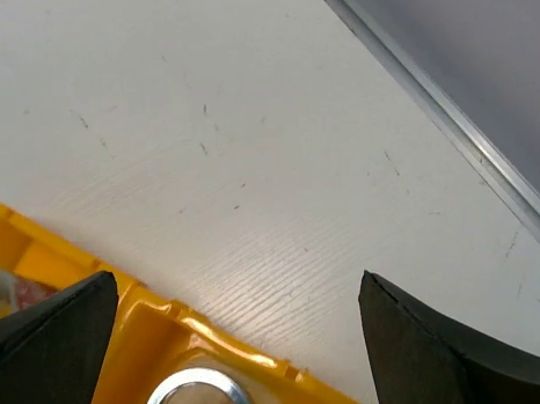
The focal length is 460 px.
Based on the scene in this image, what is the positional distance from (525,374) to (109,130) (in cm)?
44.6

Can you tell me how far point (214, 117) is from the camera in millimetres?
446

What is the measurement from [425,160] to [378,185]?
48mm

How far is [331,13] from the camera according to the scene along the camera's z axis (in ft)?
1.558

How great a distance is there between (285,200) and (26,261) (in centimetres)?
24.7

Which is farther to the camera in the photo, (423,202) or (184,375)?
(423,202)

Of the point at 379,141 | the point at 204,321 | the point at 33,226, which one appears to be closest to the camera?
the point at 204,321

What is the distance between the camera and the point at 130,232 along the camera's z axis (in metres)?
0.413

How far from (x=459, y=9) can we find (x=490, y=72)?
0.060 m

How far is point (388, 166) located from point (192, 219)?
0.181 metres

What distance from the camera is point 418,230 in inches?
15.06

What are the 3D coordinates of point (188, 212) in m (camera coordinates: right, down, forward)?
(-0.075, 0.010, 0.414)

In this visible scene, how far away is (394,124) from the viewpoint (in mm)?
421

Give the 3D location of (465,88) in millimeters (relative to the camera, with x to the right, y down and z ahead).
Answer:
(184, -106, 439)

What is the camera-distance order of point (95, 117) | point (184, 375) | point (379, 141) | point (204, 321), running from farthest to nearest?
point (95, 117), point (379, 141), point (204, 321), point (184, 375)

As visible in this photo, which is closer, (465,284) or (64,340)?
(64,340)

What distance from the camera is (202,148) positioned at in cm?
43.5

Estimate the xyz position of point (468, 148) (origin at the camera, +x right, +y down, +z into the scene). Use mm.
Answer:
(179, -48, 418)

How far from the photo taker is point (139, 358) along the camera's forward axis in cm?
34.0

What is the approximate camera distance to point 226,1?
49.6 cm

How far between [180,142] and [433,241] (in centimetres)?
24.8

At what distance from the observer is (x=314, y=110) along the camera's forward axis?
0.436 m

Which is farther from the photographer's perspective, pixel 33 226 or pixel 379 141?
pixel 379 141
